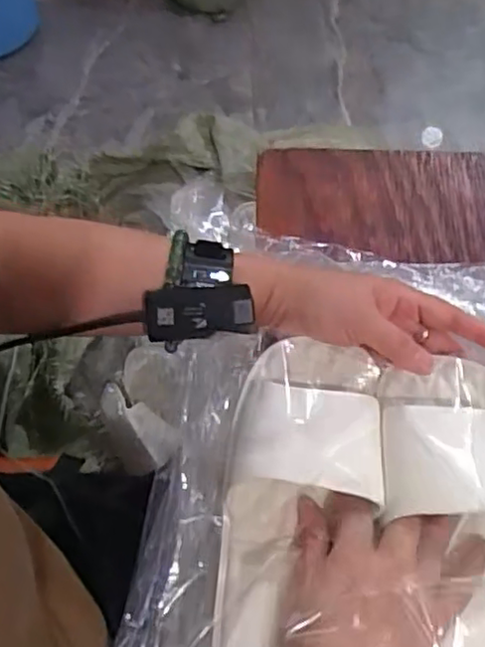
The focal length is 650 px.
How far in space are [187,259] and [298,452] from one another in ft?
0.499

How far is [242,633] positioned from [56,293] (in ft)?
0.800

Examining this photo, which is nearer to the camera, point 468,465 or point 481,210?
point 468,465

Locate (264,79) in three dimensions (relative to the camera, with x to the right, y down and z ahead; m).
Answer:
(0.053, -0.573, 1.478)

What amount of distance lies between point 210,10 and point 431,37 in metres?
0.525

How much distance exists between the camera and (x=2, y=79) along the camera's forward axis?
4.979ft

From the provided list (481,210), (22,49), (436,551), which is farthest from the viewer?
(22,49)

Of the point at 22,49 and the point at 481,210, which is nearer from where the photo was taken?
the point at 481,210

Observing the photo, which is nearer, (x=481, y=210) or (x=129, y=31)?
(x=481, y=210)

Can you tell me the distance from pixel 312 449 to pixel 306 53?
1272mm

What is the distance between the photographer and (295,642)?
33.2 cm

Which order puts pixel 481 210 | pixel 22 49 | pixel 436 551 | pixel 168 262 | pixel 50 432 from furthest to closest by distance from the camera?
pixel 22 49 > pixel 50 432 > pixel 481 210 > pixel 168 262 > pixel 436 551

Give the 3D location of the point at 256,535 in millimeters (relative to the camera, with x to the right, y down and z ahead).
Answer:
(9, 136, 435)

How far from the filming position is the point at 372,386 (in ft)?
1.457

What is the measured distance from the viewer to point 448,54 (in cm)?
149.5

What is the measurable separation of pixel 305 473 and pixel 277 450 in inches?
0.83

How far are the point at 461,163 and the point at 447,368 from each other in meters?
0.211

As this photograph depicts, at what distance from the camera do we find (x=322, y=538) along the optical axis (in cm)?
40.8

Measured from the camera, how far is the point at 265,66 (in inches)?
58.05

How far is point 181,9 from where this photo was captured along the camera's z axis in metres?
1.485

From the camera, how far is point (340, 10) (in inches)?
57.94

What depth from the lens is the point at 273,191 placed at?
0.555m

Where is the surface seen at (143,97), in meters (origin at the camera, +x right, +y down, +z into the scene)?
(-0.218, -0.498, 1.384)
